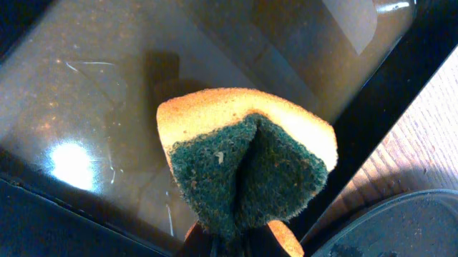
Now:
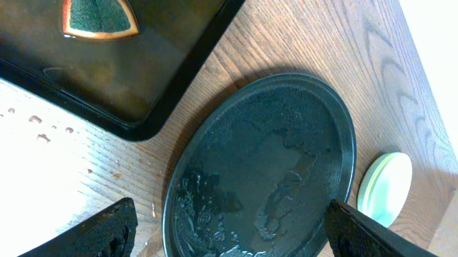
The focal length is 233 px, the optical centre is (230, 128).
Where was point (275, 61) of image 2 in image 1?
[401, 164]
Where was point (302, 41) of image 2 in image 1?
[442, 134]
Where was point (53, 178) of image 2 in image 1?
out of view
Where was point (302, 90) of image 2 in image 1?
[430, 200]
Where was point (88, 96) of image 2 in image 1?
[154, 233]
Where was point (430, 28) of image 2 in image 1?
out of view
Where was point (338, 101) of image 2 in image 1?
out of view
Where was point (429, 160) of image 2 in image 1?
out of view
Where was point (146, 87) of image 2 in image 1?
hidden
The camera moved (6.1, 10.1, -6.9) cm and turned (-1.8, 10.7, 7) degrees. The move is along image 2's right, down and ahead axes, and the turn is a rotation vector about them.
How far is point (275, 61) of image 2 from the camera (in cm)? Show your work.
In image 1: (401, 164)
Lens distortion: small
Without the rotation = (401, 164) rotated by (1.8, -10.7, -7) degrees = (343, 137)
Parallax in y = 137 - 61 = 76 px
Pixels from centre = 137 - 128 = 9 px
Depth = (focal length · move down - pixels from centre · move ahead) / parallax = (233 · 10.1 - 9 · (-6.9)) / 76 = (2353.3 - (-62.1)) / 76 = 2415.4 / 76 = 31.8 cm
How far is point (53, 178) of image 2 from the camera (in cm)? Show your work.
In image 1: out of view, so can't triangulate
Depth ≈ 21.2 cm
